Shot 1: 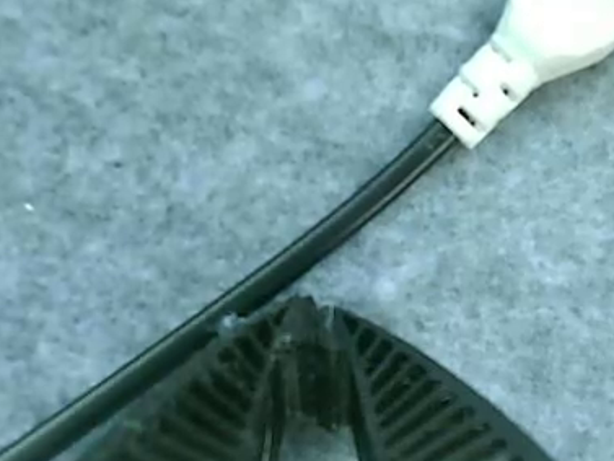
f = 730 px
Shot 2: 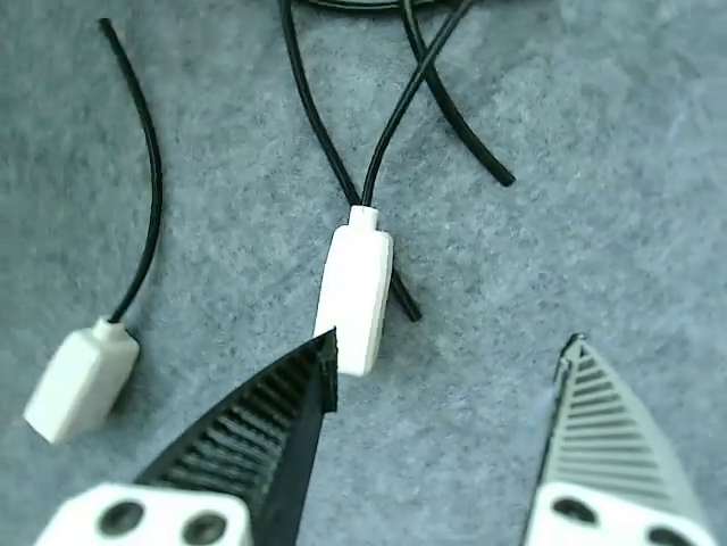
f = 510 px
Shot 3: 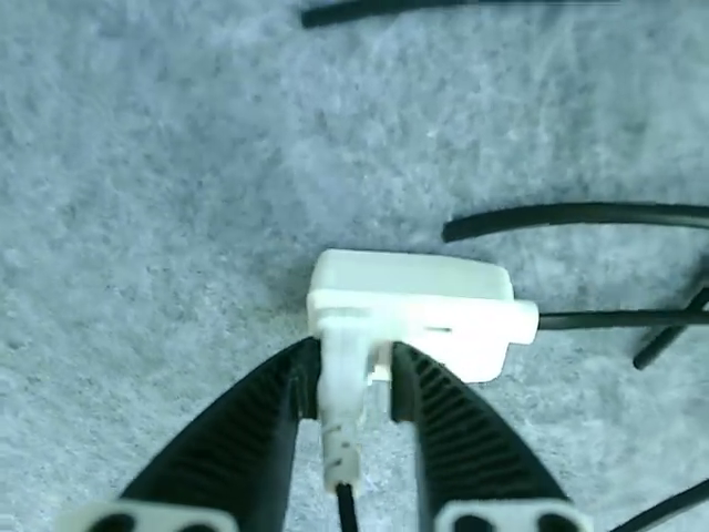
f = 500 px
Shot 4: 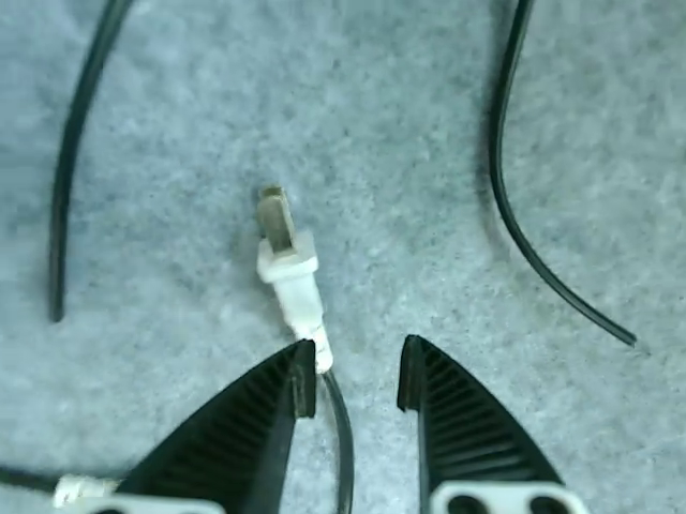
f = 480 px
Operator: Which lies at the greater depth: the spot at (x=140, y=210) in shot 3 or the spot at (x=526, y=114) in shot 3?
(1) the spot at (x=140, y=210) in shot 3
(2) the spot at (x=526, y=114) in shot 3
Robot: 1
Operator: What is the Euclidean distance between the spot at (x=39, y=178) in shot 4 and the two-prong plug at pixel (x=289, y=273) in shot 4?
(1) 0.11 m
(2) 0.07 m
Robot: 2
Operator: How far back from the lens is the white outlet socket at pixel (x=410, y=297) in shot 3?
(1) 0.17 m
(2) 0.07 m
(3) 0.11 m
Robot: 3
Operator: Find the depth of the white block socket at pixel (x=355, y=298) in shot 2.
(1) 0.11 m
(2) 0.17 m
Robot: 2
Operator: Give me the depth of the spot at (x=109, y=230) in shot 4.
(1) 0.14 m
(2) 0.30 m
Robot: 1
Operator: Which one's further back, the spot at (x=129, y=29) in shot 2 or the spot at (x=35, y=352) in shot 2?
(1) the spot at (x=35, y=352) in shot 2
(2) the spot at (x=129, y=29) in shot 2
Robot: 1
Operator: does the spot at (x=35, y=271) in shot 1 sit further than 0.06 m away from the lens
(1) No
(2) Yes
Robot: 2
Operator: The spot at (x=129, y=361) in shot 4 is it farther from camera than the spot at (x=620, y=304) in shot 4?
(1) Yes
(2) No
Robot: 2
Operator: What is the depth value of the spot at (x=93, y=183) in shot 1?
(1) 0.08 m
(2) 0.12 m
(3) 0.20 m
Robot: 2
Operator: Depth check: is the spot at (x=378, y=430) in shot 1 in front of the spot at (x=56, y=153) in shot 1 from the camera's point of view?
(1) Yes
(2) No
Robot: 1
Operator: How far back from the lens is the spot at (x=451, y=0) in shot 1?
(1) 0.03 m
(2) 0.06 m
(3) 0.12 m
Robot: 3
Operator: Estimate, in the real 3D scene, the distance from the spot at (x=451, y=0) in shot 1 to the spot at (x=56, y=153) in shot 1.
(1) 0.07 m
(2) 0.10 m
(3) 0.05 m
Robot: 1
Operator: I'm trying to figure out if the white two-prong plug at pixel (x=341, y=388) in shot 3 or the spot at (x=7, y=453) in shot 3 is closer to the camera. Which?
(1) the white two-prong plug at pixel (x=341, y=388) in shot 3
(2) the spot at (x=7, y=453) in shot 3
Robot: 1
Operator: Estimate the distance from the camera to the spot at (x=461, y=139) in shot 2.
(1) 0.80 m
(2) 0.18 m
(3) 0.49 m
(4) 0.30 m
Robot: 2
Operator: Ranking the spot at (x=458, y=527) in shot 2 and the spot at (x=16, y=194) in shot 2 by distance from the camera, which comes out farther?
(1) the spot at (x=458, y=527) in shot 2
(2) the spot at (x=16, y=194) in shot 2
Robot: 2
